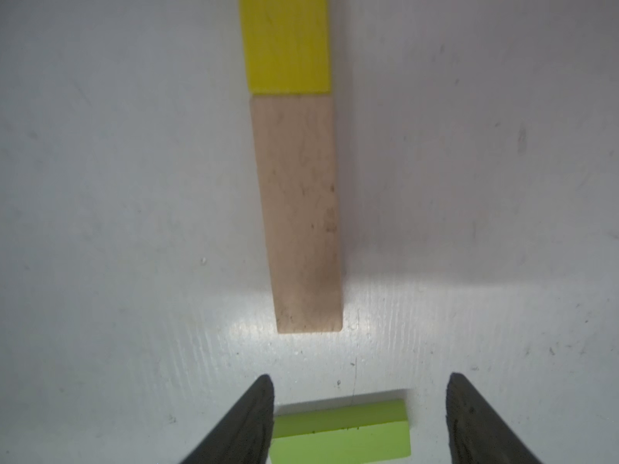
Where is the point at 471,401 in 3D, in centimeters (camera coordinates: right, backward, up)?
(4.8, -7.0, -4.6)

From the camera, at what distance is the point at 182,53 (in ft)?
0.335

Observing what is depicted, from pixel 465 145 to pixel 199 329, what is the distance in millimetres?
143

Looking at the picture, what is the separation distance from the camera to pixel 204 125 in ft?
0.353

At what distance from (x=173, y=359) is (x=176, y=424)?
38 millimetres

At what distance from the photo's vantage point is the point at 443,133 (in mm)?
102

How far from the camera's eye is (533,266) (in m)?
0.112

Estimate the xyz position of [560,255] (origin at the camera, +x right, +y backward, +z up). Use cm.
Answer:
(11.8, -11.0, -1.0)

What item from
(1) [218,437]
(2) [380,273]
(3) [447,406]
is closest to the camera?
(1) [218,437]

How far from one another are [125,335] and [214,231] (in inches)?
2.62

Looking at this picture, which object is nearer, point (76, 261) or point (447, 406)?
point (447, 406)

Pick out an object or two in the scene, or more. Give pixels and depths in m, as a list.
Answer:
- tan block (301,216): 0.102 m

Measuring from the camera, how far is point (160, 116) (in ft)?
0.354

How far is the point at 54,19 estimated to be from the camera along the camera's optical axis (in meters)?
0.103

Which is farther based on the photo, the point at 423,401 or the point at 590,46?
the point at 423,401

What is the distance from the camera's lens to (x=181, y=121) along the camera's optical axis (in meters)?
0.108

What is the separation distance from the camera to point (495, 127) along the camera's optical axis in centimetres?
10.0

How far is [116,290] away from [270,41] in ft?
0.386
